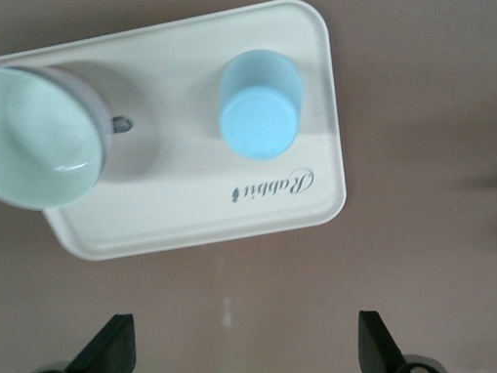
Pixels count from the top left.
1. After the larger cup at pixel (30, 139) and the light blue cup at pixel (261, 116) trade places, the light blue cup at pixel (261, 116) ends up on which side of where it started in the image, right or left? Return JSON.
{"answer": "left"}
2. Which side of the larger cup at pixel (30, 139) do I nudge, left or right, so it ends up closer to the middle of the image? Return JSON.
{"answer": "left"}
